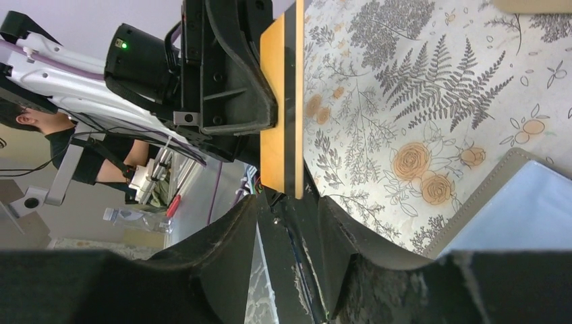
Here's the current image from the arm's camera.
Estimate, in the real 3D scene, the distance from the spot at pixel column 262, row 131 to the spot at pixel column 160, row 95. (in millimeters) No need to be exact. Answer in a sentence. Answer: It comes to 159 mm.
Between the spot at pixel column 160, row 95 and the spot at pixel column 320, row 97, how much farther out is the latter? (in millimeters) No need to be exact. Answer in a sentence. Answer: The spot at pixel column 320, row 97 is farther by 179 mm.
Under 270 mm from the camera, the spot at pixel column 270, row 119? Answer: yes
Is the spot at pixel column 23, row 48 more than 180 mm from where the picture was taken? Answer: yes
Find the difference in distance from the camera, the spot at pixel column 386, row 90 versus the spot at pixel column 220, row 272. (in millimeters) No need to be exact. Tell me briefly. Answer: Roughly 273 mm farther from the camera.
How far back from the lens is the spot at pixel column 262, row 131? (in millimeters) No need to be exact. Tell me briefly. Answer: About 164 mm.
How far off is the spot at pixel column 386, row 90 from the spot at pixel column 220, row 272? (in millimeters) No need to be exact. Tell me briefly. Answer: Estimated: 324 mm.
